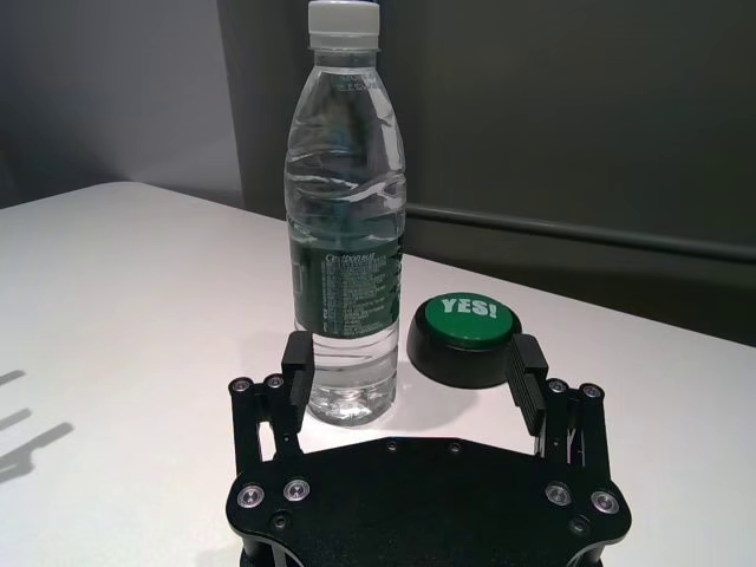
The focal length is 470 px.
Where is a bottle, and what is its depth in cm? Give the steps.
Position in the image: (345, 183)
Endpoints: (287, 213), (403, 213)
Apparent size = 403 - 287 = 116 px
True size ≈ 5.5 cm
Distance from the camera = focal length · true size / apparent size = 470 · 5.5 / 116 = 22.3 cm
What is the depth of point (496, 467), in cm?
10.9
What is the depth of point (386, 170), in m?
0.210
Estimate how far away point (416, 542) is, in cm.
9.3
